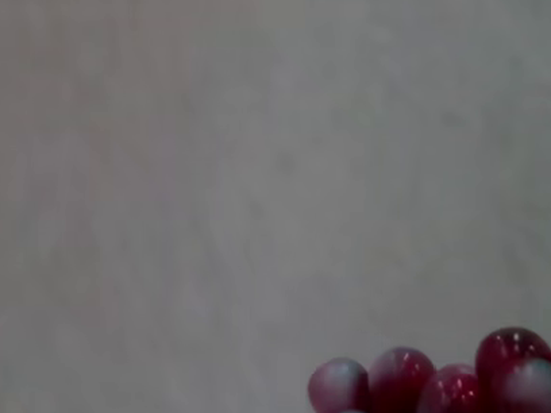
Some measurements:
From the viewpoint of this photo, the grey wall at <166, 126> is 69.3 centimeters away.
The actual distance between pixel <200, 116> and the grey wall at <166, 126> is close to 3.4 centimeters.
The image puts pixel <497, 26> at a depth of 57.6 centimeters.
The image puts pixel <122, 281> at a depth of 70.2 centimeters.
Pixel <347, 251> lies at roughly 61.3 centimeters from the camera.
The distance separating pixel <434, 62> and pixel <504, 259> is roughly 15.0 centimeters.
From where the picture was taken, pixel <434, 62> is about 59.4 centimeters away.
